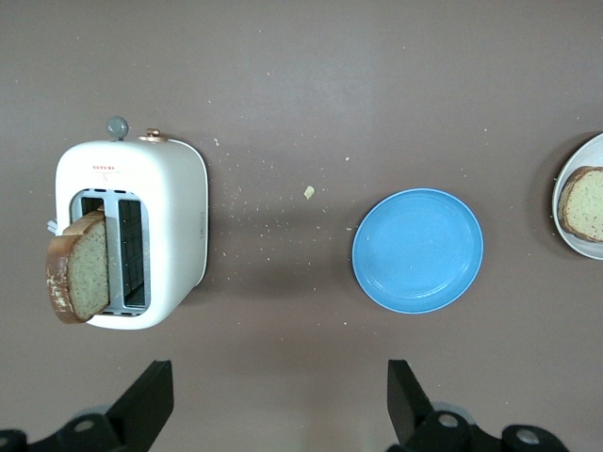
Seen from the camera, the white toaster lies at a depth of 393 millimeters.
The real width of the blue plate is roughly 197 millimeters.
When the bread slice at (x=76, y=259) and the blue plate are compared by camera distance, the farther is the blue plate.
The length of the bread slice at (x=76, y=259) is about 104 millimeters.
